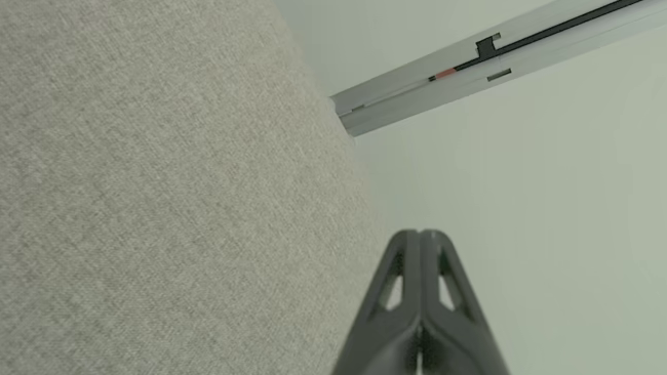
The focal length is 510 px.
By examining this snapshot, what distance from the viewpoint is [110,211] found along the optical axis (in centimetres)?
19.5

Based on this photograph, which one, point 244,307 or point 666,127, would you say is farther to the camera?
point 666,127

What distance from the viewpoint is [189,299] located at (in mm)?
212

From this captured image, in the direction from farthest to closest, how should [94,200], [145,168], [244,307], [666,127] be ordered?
1. [666,127]
2. [244,307]
3. [145,168]
4. [94,200]

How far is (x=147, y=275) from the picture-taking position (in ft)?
0.653

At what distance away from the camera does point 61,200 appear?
0.181 meters

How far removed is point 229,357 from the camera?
8.62 inches

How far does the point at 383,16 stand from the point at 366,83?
0.324 ft

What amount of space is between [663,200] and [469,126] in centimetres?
33.4

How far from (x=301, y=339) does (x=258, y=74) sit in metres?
0.163

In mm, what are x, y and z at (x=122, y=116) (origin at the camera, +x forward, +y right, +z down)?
(215, -84, -28)

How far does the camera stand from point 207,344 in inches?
8.31

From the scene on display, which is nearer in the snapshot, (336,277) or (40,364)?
(40,364)

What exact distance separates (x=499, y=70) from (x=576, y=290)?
16.99 inches

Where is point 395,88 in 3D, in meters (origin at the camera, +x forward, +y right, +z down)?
(0.749, 0.093, -0.147)

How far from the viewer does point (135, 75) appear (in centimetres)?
23.0

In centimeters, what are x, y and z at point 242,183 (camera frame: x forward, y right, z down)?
(26.7, -4.6, -0.2)

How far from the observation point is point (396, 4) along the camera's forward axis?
69.0cm

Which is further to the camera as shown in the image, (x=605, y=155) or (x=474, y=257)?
(x=474, y=257)

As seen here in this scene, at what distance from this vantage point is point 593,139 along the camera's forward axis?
71.0cm

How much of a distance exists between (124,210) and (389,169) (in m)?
0.637

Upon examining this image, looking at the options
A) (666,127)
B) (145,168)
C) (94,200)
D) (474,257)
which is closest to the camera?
(94,200)

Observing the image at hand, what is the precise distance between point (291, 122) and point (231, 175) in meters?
0.089
